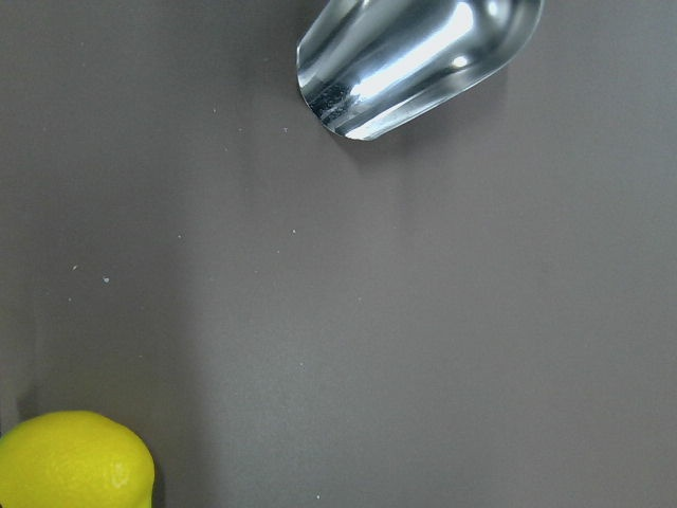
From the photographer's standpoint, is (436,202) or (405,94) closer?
(405,94)

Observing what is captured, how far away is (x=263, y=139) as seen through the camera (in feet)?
1.00

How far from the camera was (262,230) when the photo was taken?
310 mm

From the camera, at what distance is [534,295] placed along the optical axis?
33.6 cm

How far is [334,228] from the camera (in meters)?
0.32

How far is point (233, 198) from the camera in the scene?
0.31 meters

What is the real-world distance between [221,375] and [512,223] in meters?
0.22

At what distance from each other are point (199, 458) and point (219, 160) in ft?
0.64

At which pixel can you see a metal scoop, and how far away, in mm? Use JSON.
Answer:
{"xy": [417, 59], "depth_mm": 285}

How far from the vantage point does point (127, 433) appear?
28.8 cm

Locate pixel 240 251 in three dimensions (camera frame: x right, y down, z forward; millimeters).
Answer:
(-63, -1, 310)

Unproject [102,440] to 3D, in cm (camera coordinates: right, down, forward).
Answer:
(-13.2, 10.5, 27.2)

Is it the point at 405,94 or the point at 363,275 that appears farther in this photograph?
the point at 363,275

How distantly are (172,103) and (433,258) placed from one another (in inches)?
7.49

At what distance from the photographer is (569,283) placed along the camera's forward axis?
338mm

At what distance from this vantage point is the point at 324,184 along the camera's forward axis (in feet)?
1.02
